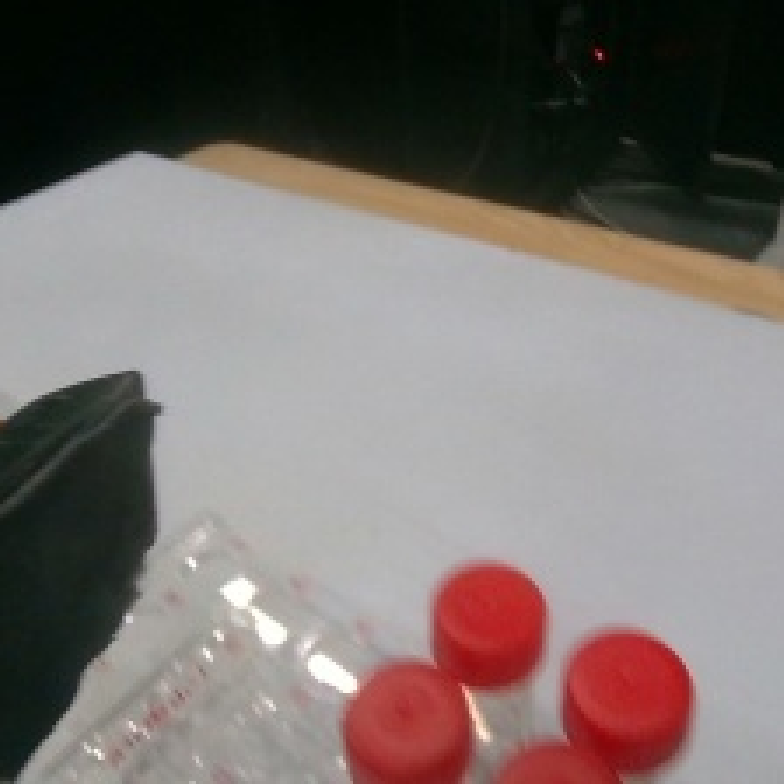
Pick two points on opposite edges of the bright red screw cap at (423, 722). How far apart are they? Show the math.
Real size: about 1.9 cm
Endpoints: (344, 722), (467, 722)
Size in pixels = 467 - 344 = 123 px
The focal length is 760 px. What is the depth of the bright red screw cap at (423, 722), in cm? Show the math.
Distance from the camera = focal length * real size / size in pixels = 760 * 1.9 / 123 = 11.7 cm
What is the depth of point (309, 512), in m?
0.33
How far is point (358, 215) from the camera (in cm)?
57.0
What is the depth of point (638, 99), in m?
2.04
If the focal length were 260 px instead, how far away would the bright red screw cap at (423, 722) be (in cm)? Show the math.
Distance from the camera = focal length * real size / size in pixels = 260 * 1.9 / 123 = 4.0 cm
